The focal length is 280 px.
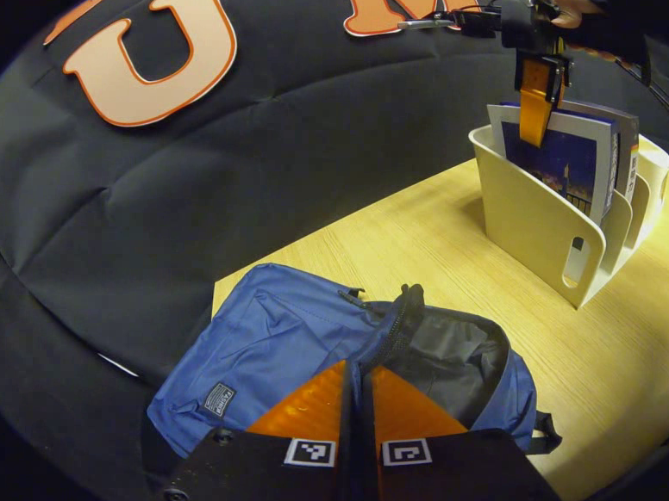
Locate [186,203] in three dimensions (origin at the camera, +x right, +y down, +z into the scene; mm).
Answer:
(-285, -103, 470)

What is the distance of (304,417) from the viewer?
3.42 inches

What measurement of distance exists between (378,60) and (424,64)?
0.104 metres

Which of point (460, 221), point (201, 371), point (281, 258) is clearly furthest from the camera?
point (281, 258)

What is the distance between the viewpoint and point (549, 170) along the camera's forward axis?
0.232 metres

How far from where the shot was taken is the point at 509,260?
0.362 meters

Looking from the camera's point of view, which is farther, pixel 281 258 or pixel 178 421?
pixel 281 258

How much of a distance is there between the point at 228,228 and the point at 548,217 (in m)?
0.551

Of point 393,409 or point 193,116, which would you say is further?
point 193,116

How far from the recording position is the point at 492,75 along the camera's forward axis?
0.450 meters

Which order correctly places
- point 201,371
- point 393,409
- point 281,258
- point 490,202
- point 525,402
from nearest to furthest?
point 393,409 → point 525,402 → point 201,371 → point 490,202 → point 281,258

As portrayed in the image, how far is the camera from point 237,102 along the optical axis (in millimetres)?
377

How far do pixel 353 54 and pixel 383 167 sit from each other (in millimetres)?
280

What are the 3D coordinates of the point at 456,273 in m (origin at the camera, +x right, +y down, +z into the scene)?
(0.184, 0.039, 0.388)

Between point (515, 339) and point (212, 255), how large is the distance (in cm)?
58.4

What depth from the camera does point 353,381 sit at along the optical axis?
11.7 cm

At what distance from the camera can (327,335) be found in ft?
0.917

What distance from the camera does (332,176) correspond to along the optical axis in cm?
54.1

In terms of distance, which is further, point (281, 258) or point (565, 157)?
point (281, 258)

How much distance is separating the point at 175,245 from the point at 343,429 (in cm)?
55.4

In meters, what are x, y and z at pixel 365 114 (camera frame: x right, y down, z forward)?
(0.055, -0.294, 0.461)

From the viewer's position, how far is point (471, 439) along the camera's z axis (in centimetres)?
5.9

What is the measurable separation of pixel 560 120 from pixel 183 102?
1.719ft
